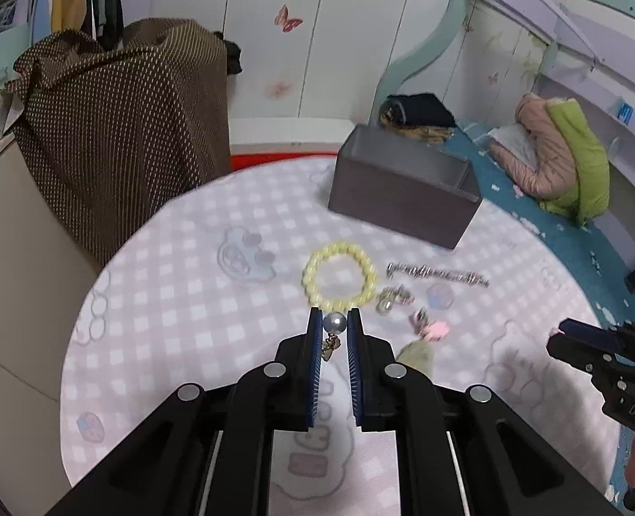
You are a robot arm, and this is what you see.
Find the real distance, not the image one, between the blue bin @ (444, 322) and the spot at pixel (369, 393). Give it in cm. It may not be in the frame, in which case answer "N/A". N/A
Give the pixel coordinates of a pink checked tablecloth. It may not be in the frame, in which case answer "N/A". (175, 300)
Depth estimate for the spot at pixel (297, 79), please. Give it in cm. Approximately 109.8 centimeters.
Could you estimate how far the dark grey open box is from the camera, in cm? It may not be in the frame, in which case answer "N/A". Approximately 24.5 centimeters.
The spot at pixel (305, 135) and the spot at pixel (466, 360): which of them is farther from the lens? The spot at pixel (305, 135).
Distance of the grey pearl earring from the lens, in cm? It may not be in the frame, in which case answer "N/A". Approximately 12.4 centimeters.
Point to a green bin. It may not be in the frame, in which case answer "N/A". N/A
